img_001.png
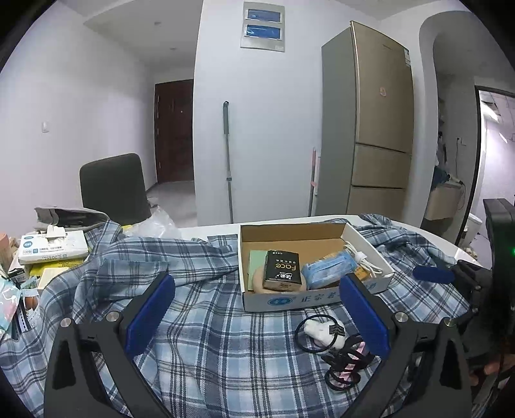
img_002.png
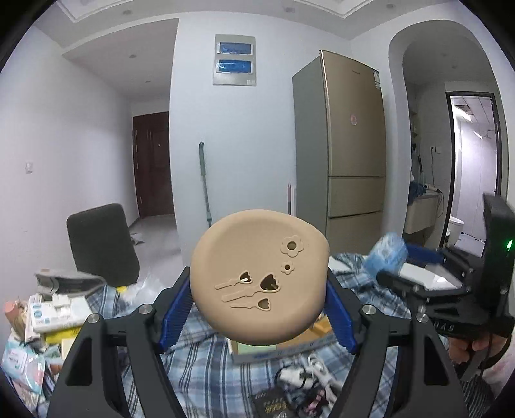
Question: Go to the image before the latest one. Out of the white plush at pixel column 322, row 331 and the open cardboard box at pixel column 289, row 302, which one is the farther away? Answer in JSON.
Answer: {"estimate": "open cardboard box"}

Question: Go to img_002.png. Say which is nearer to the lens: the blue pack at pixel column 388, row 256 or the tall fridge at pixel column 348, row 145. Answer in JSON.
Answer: {"estimate": "blue pack"}

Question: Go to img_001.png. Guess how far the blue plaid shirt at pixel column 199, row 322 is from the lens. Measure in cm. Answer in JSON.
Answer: {"estimate_cm": 21.1}

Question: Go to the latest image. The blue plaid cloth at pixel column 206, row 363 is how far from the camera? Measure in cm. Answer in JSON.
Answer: {"estimate_cm": 26.2}

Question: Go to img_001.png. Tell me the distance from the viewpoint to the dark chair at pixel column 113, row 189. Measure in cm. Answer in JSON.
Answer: {"estimate_cm": 76.9}

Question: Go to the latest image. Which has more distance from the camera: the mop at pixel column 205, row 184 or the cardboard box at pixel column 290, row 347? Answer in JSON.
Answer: {"estimate": "mop"}

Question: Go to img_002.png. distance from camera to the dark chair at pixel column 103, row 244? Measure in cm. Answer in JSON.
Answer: {"estimate_cm": 77.1}

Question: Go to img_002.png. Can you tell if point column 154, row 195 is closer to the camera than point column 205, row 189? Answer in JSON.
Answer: {"estimate": false}

